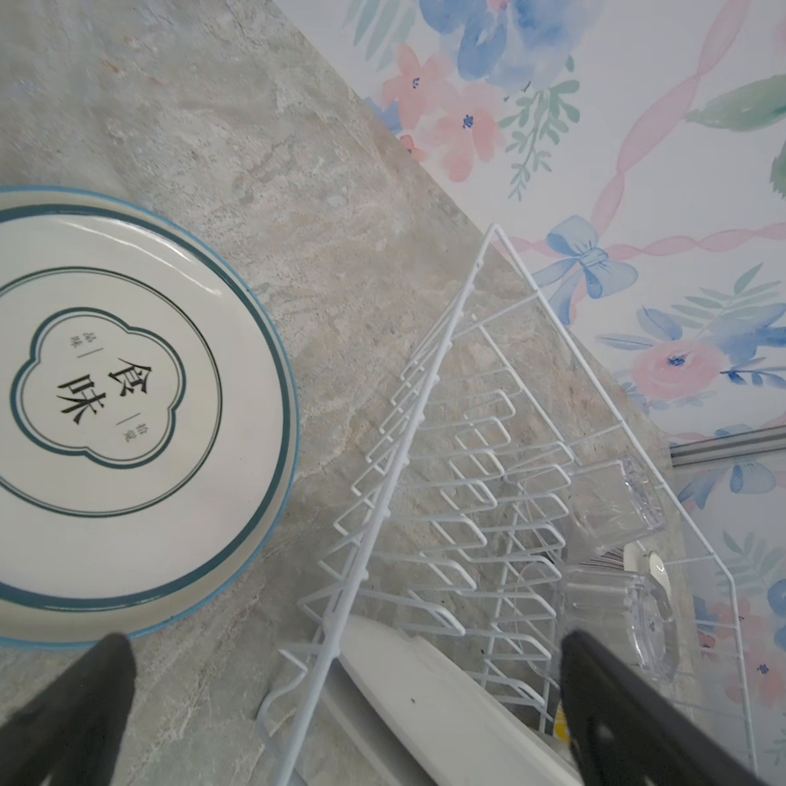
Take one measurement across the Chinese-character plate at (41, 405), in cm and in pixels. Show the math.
True span ≈ 19.6 cm
Edges: (40, 188), (40, 645)
Span in pixels = 645 − 188 = 457 px
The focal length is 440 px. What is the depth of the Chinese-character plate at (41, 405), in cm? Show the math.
Depth = focal length × true span / span in pixels = 440 × 19.6 / 457 = 18.9 cm
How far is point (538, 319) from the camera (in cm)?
59.8
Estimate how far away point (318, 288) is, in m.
0.348
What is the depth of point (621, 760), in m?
0.076
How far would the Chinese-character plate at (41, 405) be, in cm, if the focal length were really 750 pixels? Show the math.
Depth = focal length × true span / span in pixels = 750 × 19.6 / 457 = 32.2 cm
